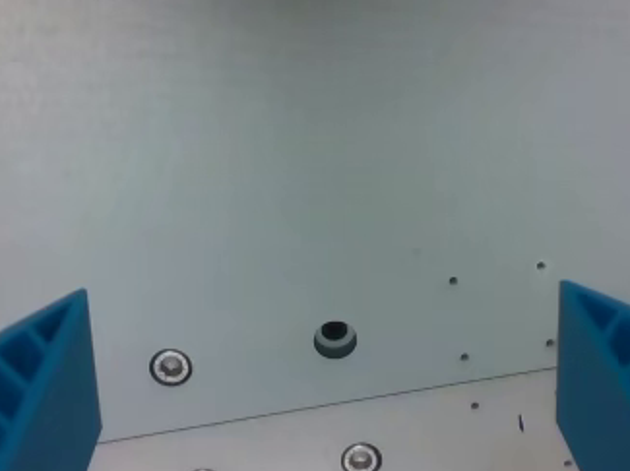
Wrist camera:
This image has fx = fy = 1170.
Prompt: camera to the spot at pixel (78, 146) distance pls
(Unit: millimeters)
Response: around 472 mm

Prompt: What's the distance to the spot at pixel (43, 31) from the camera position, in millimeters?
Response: around 451 mm

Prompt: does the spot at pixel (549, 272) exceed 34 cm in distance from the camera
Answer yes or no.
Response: yes

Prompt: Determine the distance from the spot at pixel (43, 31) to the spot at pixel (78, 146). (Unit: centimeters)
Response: around 4.8 cm

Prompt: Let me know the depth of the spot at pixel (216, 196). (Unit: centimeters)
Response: around 48.4 cm

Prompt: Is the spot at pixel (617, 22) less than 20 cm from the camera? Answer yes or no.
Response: no

